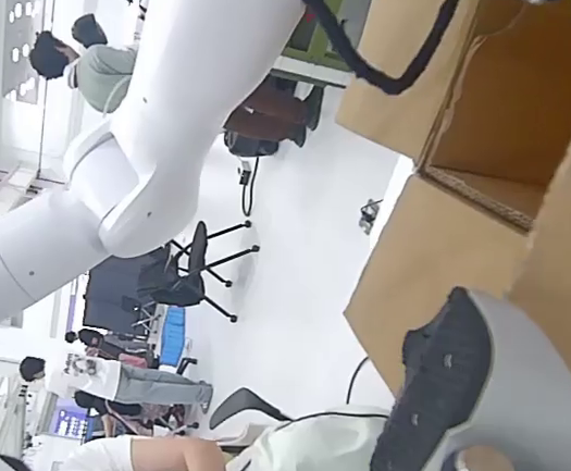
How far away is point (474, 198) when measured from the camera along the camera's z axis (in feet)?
1.105

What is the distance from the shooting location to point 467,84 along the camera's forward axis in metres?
0.395

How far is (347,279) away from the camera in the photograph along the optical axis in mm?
2169

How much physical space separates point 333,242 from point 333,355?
518 mm

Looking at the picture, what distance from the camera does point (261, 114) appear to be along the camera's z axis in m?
2.809

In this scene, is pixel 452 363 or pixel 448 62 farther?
pixel 448 62

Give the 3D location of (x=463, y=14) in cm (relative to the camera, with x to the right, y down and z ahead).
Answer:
(11.8, -14.8, 38.8)

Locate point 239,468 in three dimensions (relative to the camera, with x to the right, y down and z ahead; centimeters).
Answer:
(-8.5, 44.0, 95.0)

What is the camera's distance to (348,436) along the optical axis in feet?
2.773

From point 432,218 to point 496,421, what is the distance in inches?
11.31

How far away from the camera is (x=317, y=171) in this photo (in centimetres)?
274.5

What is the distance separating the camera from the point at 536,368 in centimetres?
8.8

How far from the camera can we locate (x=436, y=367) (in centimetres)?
9.8

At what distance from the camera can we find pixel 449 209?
1.132 ft

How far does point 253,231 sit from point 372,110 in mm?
3088

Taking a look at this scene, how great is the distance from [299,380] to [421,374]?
2.320 m

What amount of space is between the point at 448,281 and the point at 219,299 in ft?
11.684

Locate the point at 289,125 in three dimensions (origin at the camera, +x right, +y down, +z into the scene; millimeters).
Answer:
(6, -582, 2881)

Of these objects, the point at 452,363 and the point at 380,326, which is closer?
the point at 452,363

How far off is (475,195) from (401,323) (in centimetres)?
9.1
